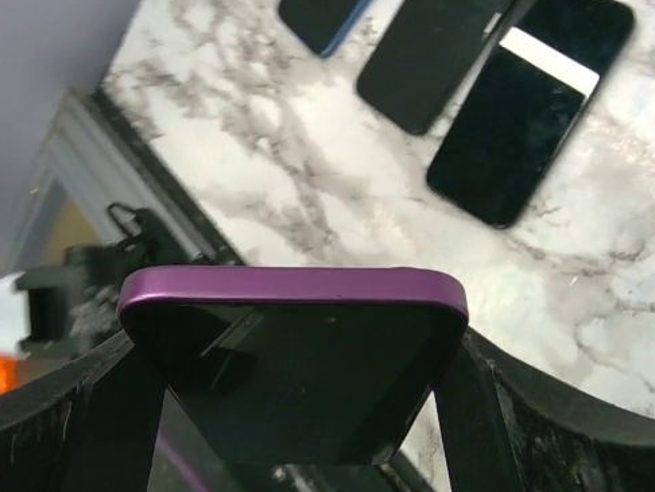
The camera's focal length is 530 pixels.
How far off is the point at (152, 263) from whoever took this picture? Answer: about 50.4 cm
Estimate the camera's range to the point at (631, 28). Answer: about 30.2 cm
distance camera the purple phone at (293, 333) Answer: about 10.8 cm
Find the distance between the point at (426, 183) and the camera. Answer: about 37.2 cm
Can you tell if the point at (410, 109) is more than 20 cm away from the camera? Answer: yes
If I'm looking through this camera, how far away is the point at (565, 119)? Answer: about 32.0 cm
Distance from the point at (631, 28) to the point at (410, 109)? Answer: about 13.9 cm
